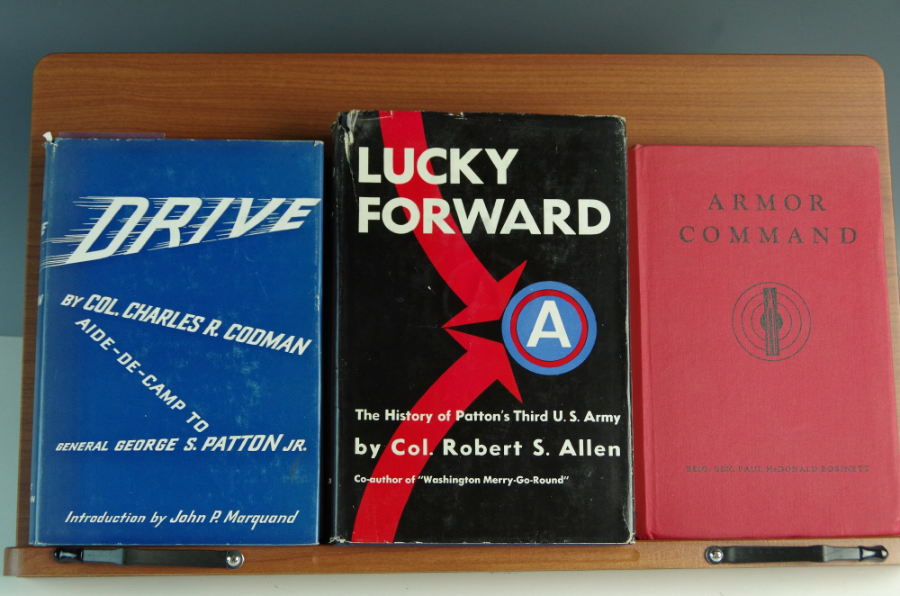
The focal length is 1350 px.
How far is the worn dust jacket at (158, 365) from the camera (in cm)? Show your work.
Endpoints: (176, 140), (176, 544)
Physical size ~ 21.3 cm
Size in the image = 544 - 140 = 404 px
Distance from the camera = focal length * physical size / size in the image = 1350 * 21.3 / 404 = 71.2 cm
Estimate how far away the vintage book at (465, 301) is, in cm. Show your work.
Endpoints: (481, 113), (483, 544)
Physical size ~ 22.6 cm
Size in the image = sqrt((483 - 481)**2 + (544 - 113)**2) = 431 px
Distance from the camera = focal length * physical size / size in the image = 1350 * 22.6 / 431 = 70.8 cm
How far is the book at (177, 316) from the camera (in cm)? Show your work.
Endpoints: (177, 139), (177, 544)
Physical size ~ 21.4 cm
Size in the image = 544 - 139 = 405 px
Distance from the camera = focal length * physical size / size in the image = 1350 * 21.4 / 405 = 71.3 cm
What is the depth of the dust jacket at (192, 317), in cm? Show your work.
Endpoints: (175, 139), (175, 545)
Physical size ~ 21.5 cm
Size in the image = 545 - 139 = 406 px
Distance from the camera = focal length * physical size / size in the image = 1350 * 21.5 / 406 = 71.5 cm
